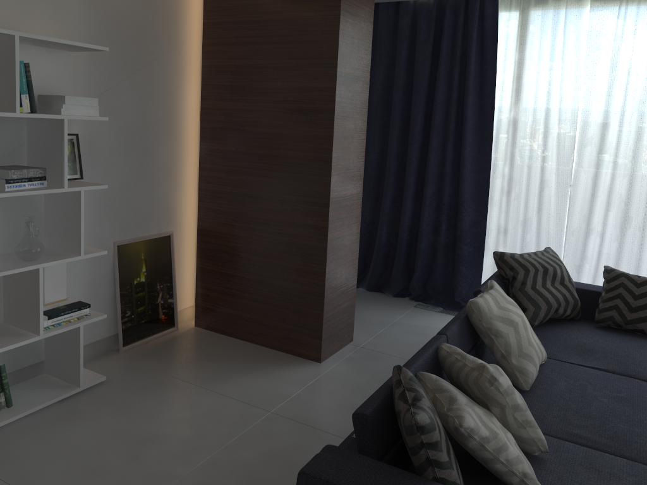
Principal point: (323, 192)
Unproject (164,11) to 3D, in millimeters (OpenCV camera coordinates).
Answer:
(-1024, -1167, 3597)

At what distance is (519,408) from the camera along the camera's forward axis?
6.60ft

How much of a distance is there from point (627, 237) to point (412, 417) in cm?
324

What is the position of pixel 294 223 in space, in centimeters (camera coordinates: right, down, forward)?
(-18, 20, 351)

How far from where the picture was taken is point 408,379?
1839 mm

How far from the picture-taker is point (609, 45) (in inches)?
161

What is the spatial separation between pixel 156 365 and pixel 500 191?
115 inches

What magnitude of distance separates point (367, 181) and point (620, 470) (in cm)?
326

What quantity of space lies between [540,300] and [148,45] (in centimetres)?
290

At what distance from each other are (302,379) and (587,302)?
76.6 inches

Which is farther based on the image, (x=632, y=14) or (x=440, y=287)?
(x=440, y=287)

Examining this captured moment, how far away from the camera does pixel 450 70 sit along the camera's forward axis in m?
4.59

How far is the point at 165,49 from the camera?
143 inches

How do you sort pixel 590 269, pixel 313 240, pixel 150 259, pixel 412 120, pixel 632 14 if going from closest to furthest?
pixel 313 240
pixel 150 259
pixel 632 14
pixel 590 269
pixel 412 120

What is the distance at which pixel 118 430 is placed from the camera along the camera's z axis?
263cm

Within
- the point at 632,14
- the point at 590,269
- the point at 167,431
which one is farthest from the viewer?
the point at 590,269

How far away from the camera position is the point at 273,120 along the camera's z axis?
3.52m

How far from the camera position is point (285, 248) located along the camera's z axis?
3.55 metres

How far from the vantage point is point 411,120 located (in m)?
4.75

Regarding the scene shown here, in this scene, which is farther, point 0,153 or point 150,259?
point 150,259

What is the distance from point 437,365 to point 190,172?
236 cm

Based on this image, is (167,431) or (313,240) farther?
(313,240)

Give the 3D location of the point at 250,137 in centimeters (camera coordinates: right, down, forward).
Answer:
(-47, -36, 362)
